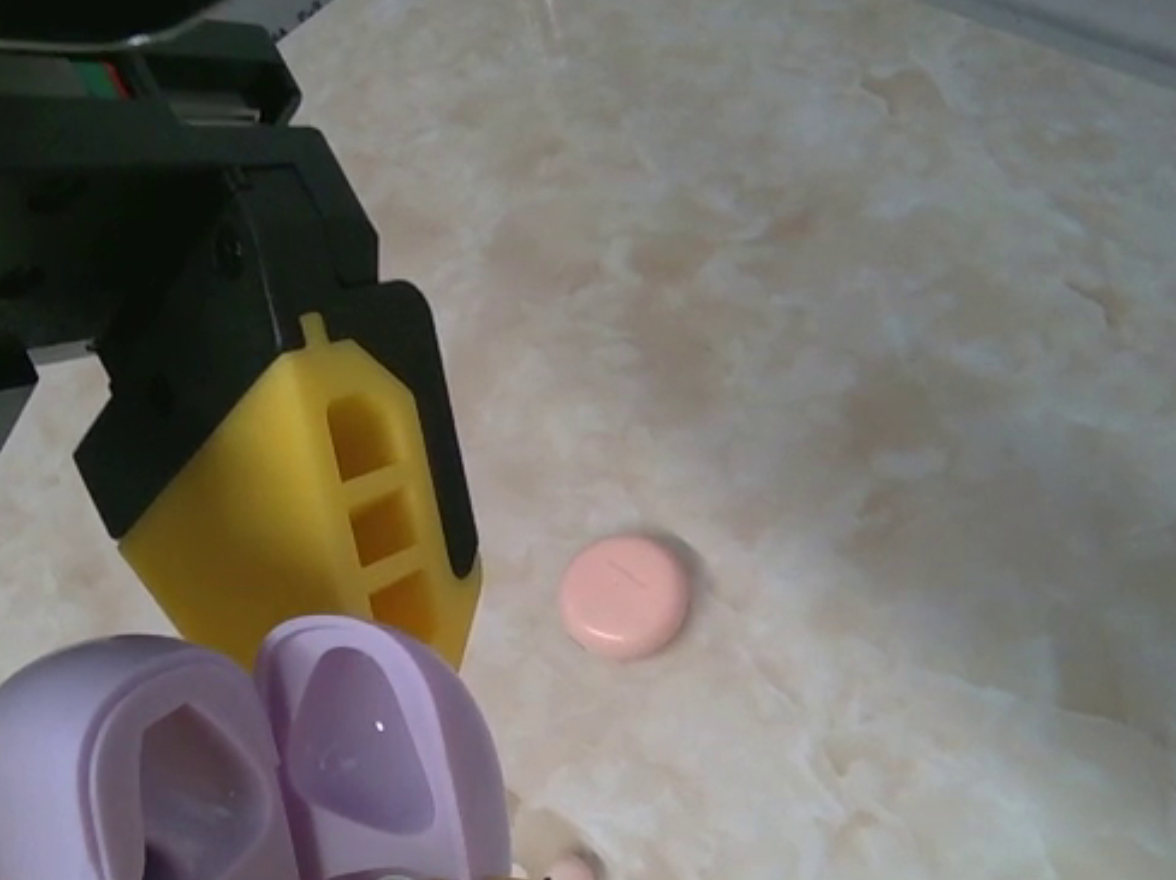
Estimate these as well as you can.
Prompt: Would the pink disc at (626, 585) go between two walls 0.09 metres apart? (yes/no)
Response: Yes

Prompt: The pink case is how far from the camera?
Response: 0.086 metres

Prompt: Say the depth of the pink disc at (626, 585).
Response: 0.355 metres

